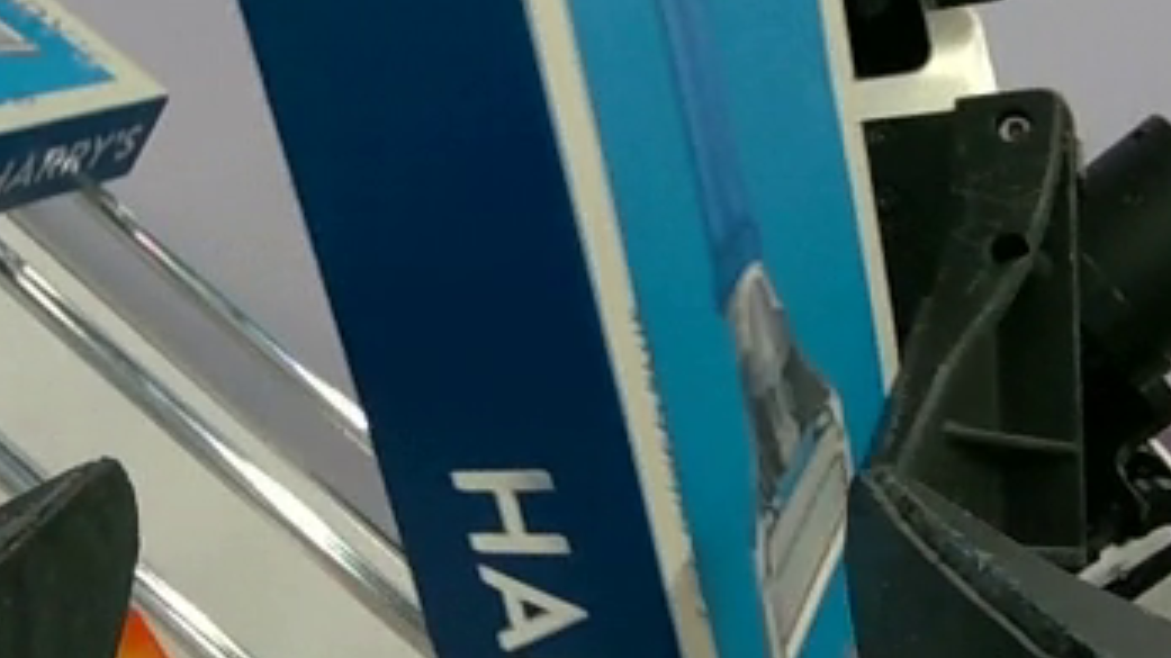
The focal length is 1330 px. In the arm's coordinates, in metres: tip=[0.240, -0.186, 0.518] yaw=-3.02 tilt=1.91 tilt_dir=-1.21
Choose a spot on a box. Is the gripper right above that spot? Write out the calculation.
Box: pixel (615, 288)
Spot straight below the gripper: (495, 488)
Gap right in the image ~ -0.002 m
Gap up in the image ~ 0.004 m
Image right, in the arm's axes = (cos(yaw), sin(yaw)) = (cos(-3.02), sin(-3.02)) = (-0.993, -0.121)
Image up, in the arm's axes = (-sin(yaw), cos(yaw)) = (0.121, -0.993)
Move = gap right * image right + gap up * image up = -0.002 * (-0.993, -0.121) + 0.004 * (0.121, -0.993) = (0.002, -0.004) m
Goal = tip + move = (0.240, -0.186) + (0.002, -0.004) = (0.242, -0.190) m
Distance to move = sqrt(0.002**2 + (-0.004)**2) = 0.004 m
Lined up (within 0.02 m)? 0.004 < 0.02, so yes
